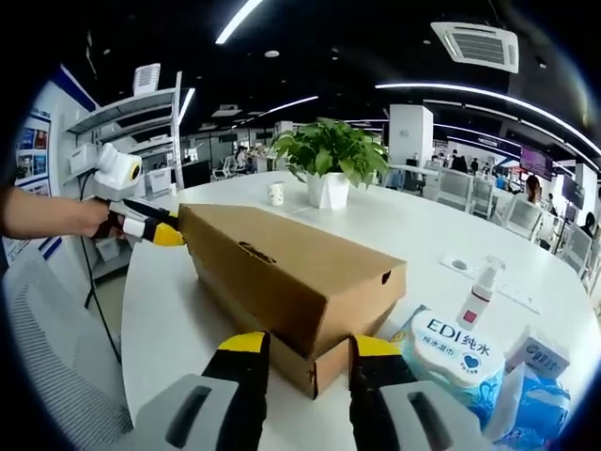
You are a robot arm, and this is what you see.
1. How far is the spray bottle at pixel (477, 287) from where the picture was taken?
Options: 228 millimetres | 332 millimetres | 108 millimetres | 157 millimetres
157 millimetres
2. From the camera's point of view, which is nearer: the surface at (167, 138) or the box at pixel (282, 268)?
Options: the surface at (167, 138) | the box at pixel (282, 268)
the box at pixel (282, 268)
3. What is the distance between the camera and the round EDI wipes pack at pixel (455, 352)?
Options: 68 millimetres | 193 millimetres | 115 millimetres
115 millimetres
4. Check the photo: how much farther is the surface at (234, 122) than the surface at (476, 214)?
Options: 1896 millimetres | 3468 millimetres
3468 millimetres
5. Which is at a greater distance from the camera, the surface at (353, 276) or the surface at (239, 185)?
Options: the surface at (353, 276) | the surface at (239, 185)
the surface at (239, 185)
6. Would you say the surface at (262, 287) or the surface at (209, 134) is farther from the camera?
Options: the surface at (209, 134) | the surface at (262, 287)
the surface at (209, 134)
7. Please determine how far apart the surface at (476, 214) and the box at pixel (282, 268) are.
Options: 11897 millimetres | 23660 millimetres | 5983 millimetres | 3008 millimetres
3008 millimetres
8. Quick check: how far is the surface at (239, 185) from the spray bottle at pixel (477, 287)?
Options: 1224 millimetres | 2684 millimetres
1224 millimetres
